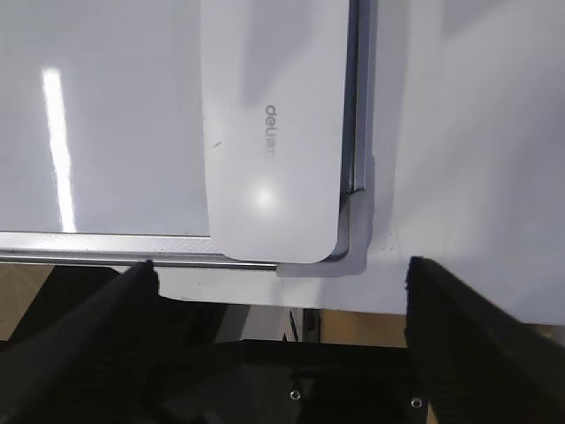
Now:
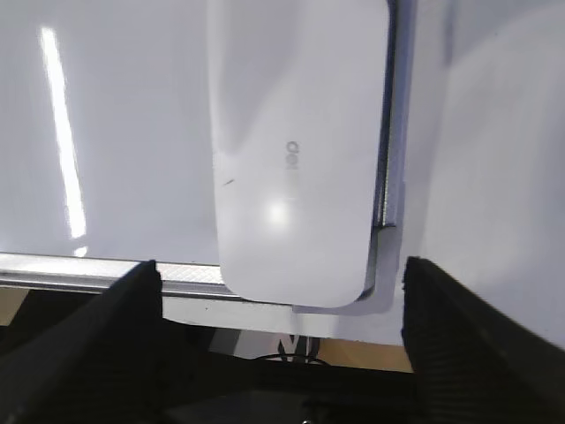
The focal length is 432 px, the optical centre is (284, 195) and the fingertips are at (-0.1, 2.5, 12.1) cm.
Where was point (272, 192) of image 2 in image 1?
[254, 157]
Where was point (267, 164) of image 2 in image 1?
[250, 128]
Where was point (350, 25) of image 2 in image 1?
out of view
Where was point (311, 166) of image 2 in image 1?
[286, 127]
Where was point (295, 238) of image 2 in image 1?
[275, 201]
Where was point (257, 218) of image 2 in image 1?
[241, 183]
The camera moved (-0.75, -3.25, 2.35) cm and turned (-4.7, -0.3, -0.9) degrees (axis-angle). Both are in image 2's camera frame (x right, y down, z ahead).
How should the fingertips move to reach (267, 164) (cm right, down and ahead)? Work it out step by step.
Same point in image 1: (250, 128)
Lens distortion: small
With the camera's turn undone = (250, 128) rotated by (4.7, 0.3, 0.9) degrees = (253, 91)
Shift in y = 91 - 164 = -73 px
Pixels from centre = 91 - 195 = -104 px
Depth = (focal length * move down - pixels from centre * move ahead) / shift = (432 * (-3.25) - (-104) * 2.35) / (-73) = (-1404 - (-244.4)) / (-73) = -1159.6 / (-73) = 15.9 cm
Right of the camera = (x - centre x) * depth / focal length = (267 - 284) * 15.9 / 432 = -0.6 cm
Down from the camera = (y - centre y) * depth / focal length = (164 - 195) * 15.9 / 432 = -1.1 cm
Offset = (right, down, depth) - fingertips = (-0.6, -1.1, 15.9) - (-0.1, 2.5, 12.1) = (-0.5, -3.6, 3.8) cm
Between the fingers? no
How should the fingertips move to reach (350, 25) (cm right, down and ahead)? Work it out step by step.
Same point in image 1: out of view, so can't triangulate
Depth by eye: about 14.4 cm
Right of the camera = (x - centre x) * depth / focal length = (350 - 284) * 14.4 / 432 = 2.2 cm
Down from the camera = (y - centre y) * depth / focal length = (25 - 195) * 14.4 / 432 = -5.7 cm
Offset = (right, down, depth) - fingertips = (2.2, -5.7, 14.4) - (-0.1, 2.5, 12.1) = (2.3, -8.2, 2.3) cm
Between the fingers? no
